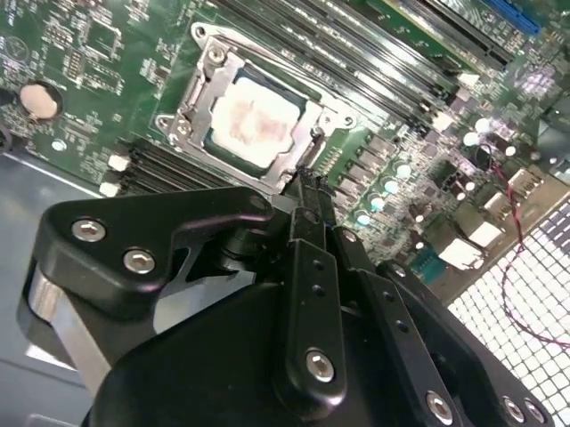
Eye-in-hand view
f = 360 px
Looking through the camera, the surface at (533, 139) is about 20.8 centimetres away.
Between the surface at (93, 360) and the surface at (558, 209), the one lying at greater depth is the surface at (558, 209).
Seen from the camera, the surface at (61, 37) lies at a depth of 18.7 centimetres.
